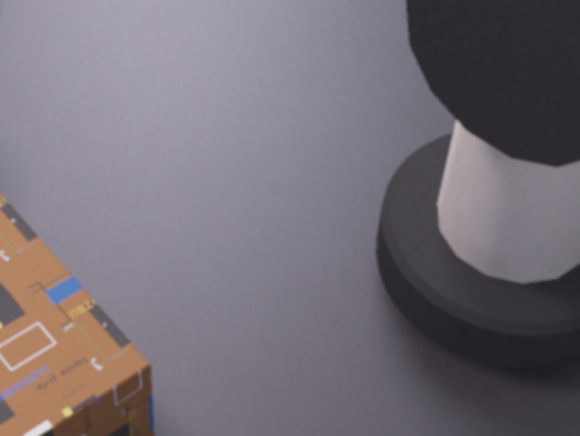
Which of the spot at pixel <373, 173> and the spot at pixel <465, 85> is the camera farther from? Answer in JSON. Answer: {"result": "spot at pixel <373, 173>"}
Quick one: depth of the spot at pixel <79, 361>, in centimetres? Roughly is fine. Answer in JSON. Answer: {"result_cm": 55}
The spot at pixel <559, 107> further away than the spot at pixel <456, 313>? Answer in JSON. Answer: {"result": false}
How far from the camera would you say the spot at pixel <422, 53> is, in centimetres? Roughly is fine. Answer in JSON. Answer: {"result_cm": 54}
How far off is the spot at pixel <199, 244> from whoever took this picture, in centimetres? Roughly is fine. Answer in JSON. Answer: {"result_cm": 67}
